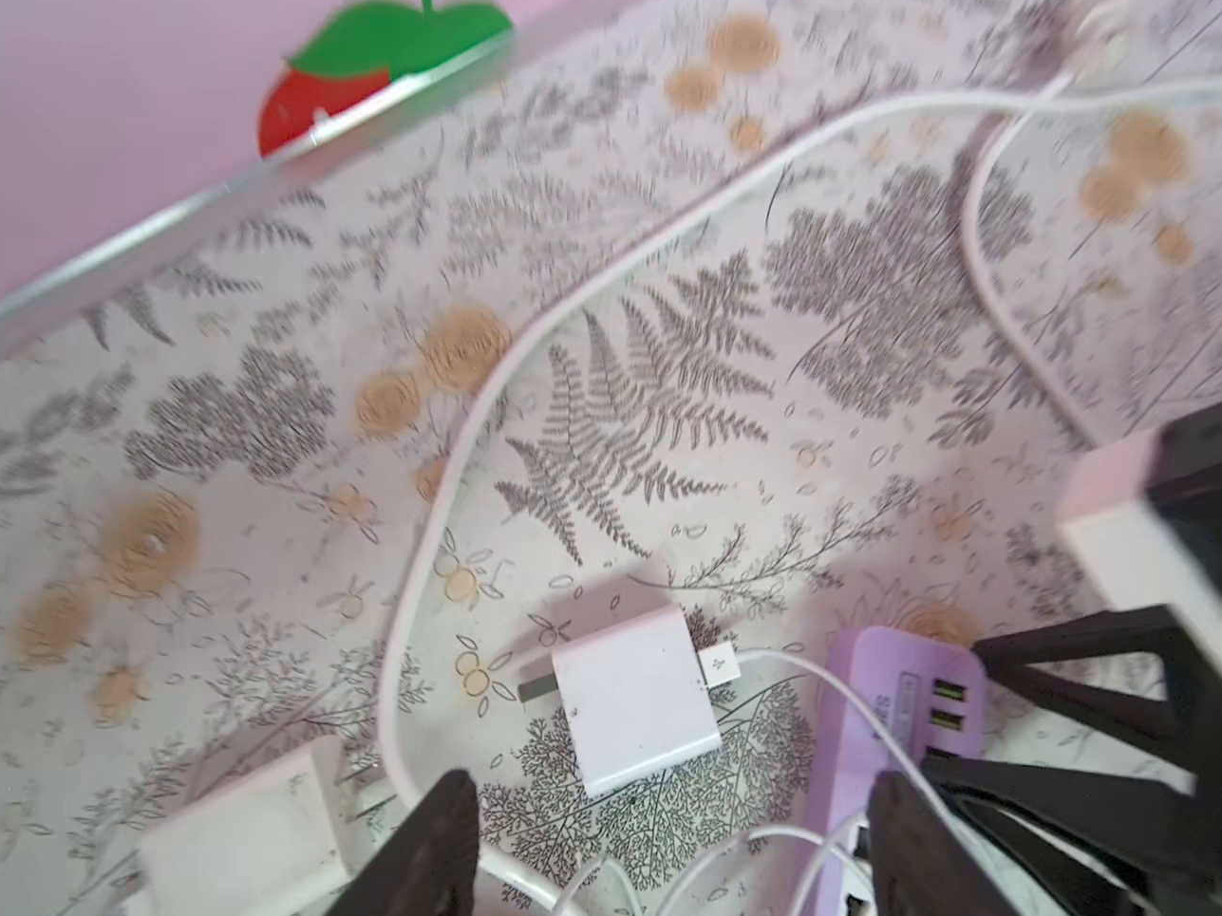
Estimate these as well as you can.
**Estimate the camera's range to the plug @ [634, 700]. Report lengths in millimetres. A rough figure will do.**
229

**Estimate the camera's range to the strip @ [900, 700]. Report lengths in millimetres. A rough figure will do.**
227

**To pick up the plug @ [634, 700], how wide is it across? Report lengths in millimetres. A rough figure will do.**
50

